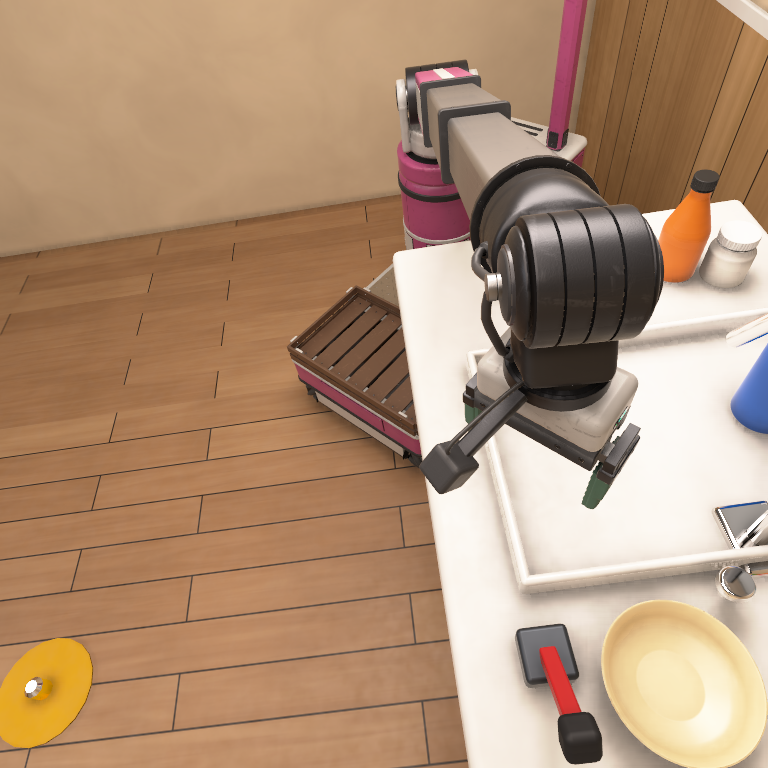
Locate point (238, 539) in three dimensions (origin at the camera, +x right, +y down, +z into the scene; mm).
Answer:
(-441, 472, 1665)

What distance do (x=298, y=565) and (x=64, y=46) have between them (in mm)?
2061

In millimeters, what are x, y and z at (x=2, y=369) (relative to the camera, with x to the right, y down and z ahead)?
(-1557, -59, 2241)

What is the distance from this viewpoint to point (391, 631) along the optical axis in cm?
145.5

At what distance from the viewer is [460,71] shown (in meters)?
1.10

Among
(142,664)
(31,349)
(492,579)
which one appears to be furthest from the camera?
(31,349)

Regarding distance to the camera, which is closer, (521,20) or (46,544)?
(46,544)

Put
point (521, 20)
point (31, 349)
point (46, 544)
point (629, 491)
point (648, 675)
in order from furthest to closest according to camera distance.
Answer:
point (31, 349), point (521, 20), point (46, 544), point (629, 491), point (648, 675)

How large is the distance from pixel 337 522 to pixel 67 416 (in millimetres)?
1147

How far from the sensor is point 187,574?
1618 mm

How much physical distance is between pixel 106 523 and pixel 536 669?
1580mm

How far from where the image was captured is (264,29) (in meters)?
2.05

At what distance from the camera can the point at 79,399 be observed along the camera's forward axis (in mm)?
2090

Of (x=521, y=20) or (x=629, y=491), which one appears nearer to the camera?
(x=629, y=491)

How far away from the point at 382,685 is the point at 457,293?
1.01m

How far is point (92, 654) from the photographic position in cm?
151.1

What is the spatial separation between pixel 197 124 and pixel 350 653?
2112 millimetres

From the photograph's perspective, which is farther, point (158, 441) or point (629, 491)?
point (158, 441)

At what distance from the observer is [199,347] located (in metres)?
2.18

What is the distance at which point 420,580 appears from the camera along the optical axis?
1.53m

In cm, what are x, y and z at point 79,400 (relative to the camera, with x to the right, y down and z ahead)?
(-115.7, 6.3, 208.7)

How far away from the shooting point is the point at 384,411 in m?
1.54

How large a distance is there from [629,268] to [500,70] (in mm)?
2353
